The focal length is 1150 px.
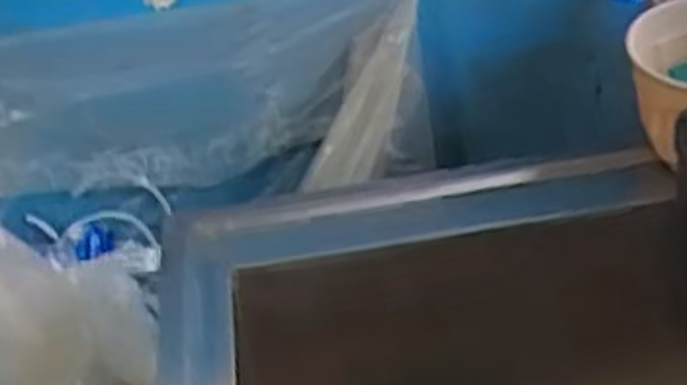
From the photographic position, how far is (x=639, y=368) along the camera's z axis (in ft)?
3.716

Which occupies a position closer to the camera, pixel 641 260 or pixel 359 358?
pixel 641 260

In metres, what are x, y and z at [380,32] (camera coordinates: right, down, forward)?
(0.035, -0.153, 1.092)

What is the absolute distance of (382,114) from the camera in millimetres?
1122

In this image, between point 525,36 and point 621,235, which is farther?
point 525,36

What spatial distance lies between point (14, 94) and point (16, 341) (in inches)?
9.22

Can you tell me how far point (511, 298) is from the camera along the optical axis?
1090mm

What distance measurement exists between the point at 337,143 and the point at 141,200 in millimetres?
217

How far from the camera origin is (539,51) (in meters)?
1.134

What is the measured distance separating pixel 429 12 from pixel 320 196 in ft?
0.699

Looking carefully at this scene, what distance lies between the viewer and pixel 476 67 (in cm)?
115.2

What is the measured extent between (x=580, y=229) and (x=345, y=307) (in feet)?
0.813

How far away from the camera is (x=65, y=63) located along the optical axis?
3.574 ft

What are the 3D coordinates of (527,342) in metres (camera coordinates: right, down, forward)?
(0.181, 0.148, 1.135)

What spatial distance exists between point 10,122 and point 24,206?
0.105 metres

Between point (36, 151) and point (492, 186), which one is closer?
point (492, 186)

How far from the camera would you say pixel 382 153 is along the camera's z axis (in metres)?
1.140

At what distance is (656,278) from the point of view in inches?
41.24

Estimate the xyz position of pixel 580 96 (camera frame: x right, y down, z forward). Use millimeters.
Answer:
(245, -99, 1183)

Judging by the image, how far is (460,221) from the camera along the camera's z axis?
997 mm

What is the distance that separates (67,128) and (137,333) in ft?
0.699
